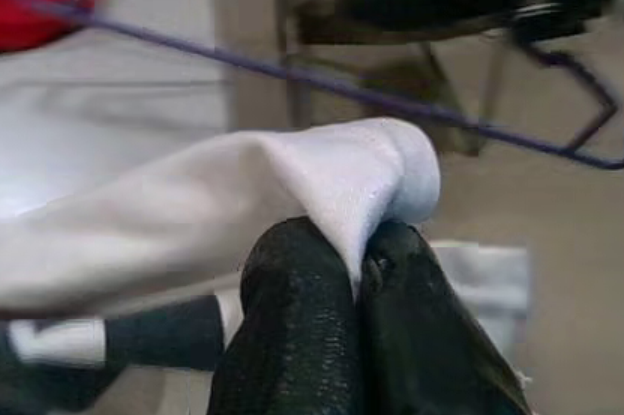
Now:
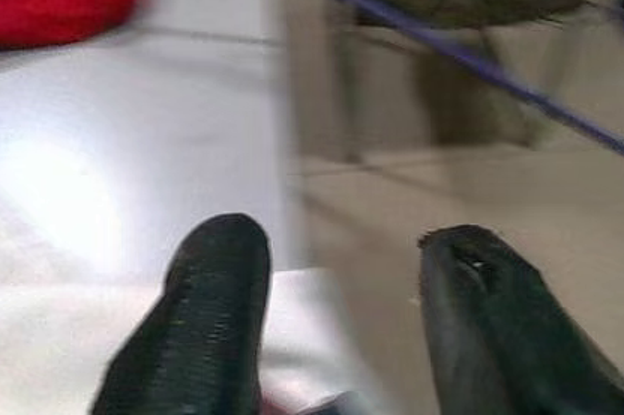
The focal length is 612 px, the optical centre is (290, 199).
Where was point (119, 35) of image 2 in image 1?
[70, 42]
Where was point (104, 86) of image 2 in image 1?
[54, 87]
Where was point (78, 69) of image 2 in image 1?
[29, 73]
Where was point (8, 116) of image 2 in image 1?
out of view
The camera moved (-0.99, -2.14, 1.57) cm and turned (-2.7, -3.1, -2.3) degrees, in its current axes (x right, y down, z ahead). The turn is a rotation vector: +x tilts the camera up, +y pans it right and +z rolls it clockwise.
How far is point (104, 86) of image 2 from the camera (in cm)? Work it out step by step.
Match in image 1: (54, 87)
Lens distortion: small
With the camera's turn undone = (54, 87) rotated by (2.7, 3.1, 2.3) degrees = (94, 51)
Parallax in y = 51 - 86 = -35 px
Pixels from centre = 51 - 199 = -148 px
Depth = (focal length × move down - pixels from centre × move ahead) / parallax = (612 × (-2.14) - (-148) × 1.57) / (-35) = (-1309.68 - (-232.36)) / (-35) = -1077.32 / (-35) = 30.8 cm
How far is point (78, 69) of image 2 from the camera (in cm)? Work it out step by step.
Match in image 1: (29, 73)
Lens distortion: small
With the camera's turn undone = (29, 73) rotated by (2.7, 3.1, 2.3) degrees = (70, 36)
Parallax in y = 36 - 69 = -33 px
Pixels from centre = 36 - 199 = -163 px
Depth = (focal length × move down - pixels from centre × move ahead) / parallax = (612 × (-2.14) - (-163) × 1.57) / (-33) = (-1309.68 - (-255.91)) / (-33) = -1053.77 / (-33) = 31.9 cm
